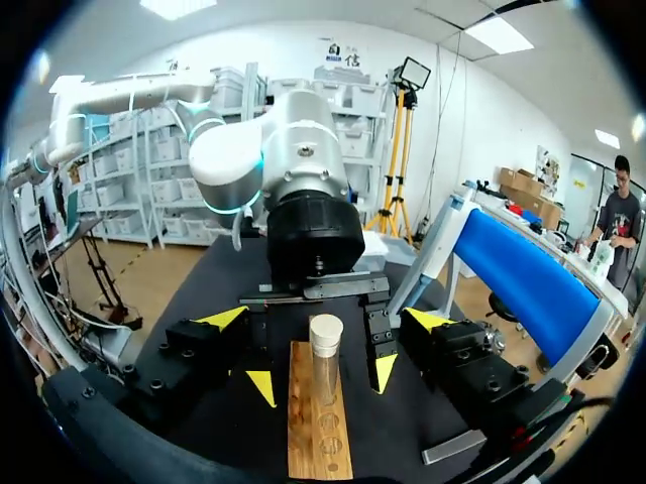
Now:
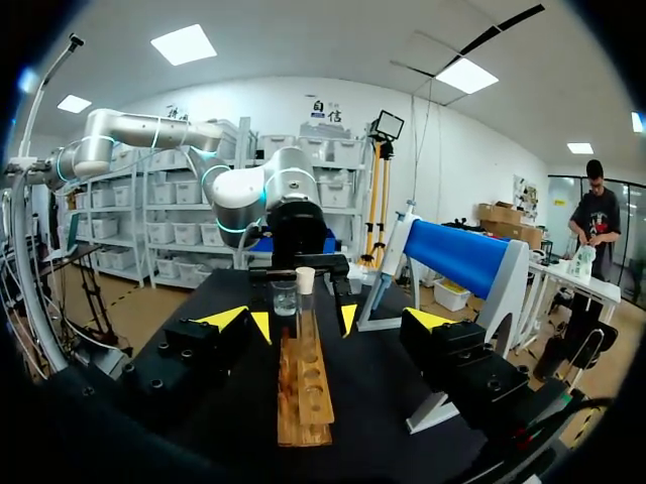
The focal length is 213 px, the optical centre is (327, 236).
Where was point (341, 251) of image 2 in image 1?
[358, 204]
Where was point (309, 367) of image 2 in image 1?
[326, 411]
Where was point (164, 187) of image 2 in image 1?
[167, 143]
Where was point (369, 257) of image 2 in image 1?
[387, 212]
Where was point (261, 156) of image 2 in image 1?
[271, 102]
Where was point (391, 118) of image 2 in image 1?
[416, 66]
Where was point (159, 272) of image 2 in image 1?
[168, 231]
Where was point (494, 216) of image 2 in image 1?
[515, 183]
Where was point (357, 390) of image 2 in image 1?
[376, 413]
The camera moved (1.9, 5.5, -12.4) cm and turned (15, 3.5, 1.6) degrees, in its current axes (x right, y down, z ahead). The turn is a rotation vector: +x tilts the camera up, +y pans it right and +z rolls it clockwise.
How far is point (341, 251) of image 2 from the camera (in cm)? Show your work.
In image 1: (358, 204)
Lens distortion: small
Without the rotation = (358, 204) rotated by (-15, -3.5, -1.6) degrees = (345, 259)
Parallax in y = 259 - 251 = 8 px, too small to triangulate
Depth by eye ≈ 206.8 cm
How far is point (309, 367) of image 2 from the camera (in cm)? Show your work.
In image 1: (326, 411)
Lens distortion: too large to triangulate
Depth by eye ≈ 23.7 cm
